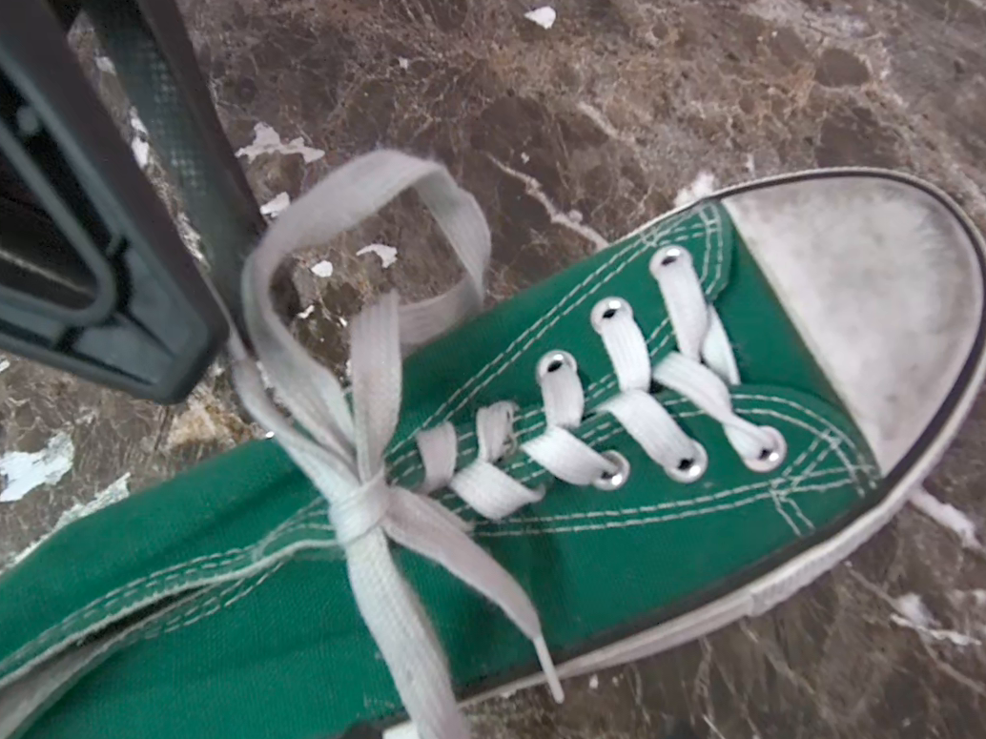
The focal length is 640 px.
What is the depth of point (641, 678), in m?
0.162
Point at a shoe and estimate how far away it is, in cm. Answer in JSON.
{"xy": [625, 452], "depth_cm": 14.2}
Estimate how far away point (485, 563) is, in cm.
12.5
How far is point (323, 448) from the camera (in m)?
0.111
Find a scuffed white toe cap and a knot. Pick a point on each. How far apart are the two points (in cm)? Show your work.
Scuffed white toe cap: pixel (873, 257), depth ≈ 14.7 cm
Knot: pixel (358, 512), depth ≈ 11.1 cm
Difference across the image ≈ 11.9 cm
Depth difference = 14.7 − 11.1 = 3.6 cm
Distance = √(difference across the image² + depth difference²) = √(11.9² + 3.6²) = 12.4 cm
